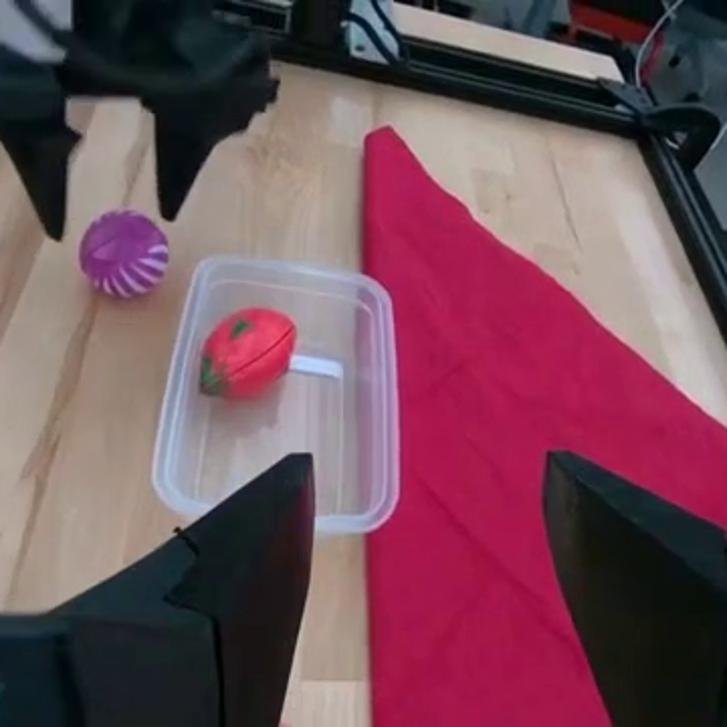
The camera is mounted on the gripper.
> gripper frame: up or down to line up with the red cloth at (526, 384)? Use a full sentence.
To aim directly at the red cloth at (526, 384), the end effector must shift, in its own frame, down.
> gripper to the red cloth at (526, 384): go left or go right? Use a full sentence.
Relative to the gripper, the red cloth is on the right.
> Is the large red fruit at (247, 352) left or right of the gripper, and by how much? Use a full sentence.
To line the gripper up with the large red fruit at (247, 352), it needs to move 7.6 cm to the left.
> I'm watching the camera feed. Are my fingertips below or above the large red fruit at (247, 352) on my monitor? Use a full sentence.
The fingertips appear below the large red fruit at (247, 352) in the frame.
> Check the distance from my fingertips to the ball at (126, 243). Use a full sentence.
Measured at the fingertips, my distance to the ball at (126, 243) is 34.0 cm.
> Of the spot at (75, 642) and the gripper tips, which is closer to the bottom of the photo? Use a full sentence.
The spot at (75, 642) is closer to the bottom edge than the gripper tips.
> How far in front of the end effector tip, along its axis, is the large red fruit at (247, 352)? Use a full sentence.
The large red fruit at (247, 352) lies ahead of the gripper tips, along the gripper axis, by 25.0 cm.
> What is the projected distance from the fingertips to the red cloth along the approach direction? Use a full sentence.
Measured along the approach axis, the fingertips are short of the red cloth by 33.0 cm.
